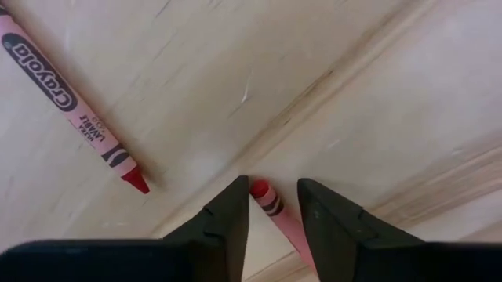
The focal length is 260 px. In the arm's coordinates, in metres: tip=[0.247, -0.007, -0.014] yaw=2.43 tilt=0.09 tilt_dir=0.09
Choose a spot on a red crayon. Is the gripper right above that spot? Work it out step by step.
Red crayon: at (262, 191)
Spot straight below the gripper: (276, 187)
Offset right in the image ~ -0.006 m
Offset up in the image ~ 0.000 m
Image right, in the arm's axes = (cos(yaw), sin(yaw)) = (cos(2.43), sin(2.43)) = (-0.757, 0.653)
Image up, in the arm's axes = (-sin(yaw), cos(yaw)) = (-0.653, -0.757)
Move = offset right * image right + offset up * image up = -0.006 * (-0.757, 0.653) + 0.000 * (-0.653, -0.757) = (0.005, -0.004) m
Target = tip + move = (0.247, -0.007) + (0.005, -0.004) = (0.252, -0.011) m
Distance to move = sqrt(0.005**2 + (-0.004)**2) = 0.006 m
Lined up (within 0.02 m)? 0.006 < 0.02, so yes
